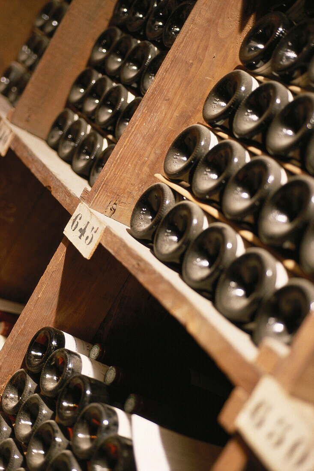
is the paper label tag at pixel (84, 230) over 10 cm wide
(yes/no)
no

What's the z-distance of the wine bottle at pixel (248, 284) from the camera? Use centimetres. Digits only.
60.4

